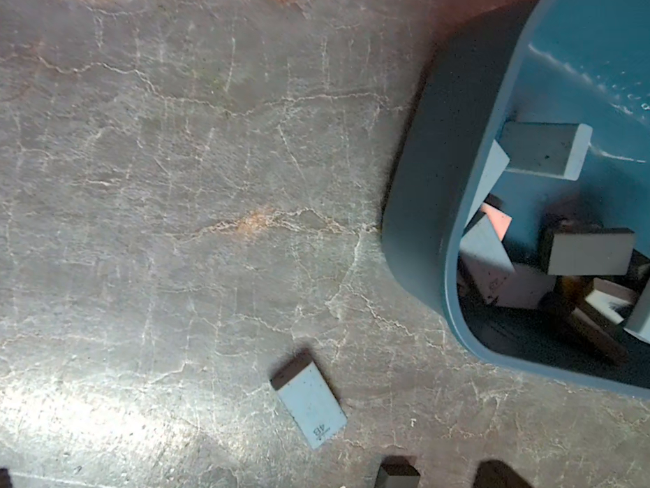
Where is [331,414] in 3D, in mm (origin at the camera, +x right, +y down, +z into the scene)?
(1, 87, 265)

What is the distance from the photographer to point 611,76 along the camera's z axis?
0.983 ft

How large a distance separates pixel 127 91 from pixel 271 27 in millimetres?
71

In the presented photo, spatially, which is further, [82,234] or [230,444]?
[230,444]

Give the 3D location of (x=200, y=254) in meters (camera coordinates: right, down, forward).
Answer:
(-0.060, 0.004, 0.217)

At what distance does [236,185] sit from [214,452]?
0.13m

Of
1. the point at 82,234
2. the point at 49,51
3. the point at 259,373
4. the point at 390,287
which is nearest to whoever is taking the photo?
the point at 49,51

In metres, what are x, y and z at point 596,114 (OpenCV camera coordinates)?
(0.159, -0.074, 0.314)

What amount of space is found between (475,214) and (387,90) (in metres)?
0.08

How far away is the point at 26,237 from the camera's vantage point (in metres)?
0.18

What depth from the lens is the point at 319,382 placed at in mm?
256

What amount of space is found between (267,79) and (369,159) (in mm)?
68

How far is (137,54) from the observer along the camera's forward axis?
0.603 feet

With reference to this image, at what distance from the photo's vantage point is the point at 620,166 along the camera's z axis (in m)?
0.34

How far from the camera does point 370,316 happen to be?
275 millimetres

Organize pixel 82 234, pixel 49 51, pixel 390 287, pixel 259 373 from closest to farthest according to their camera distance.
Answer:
pixel 49 51, pixel 82 234, pixel 259 373, pixel 390 287

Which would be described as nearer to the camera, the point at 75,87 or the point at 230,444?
the point at 75,87

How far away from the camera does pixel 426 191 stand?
22.2 centimetres

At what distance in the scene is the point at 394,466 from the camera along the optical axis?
1.008ft

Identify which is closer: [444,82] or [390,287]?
[444,82]

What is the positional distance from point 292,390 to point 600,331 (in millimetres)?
180

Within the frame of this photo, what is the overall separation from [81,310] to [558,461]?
1.171 ft

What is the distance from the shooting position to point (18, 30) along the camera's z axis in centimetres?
16.0
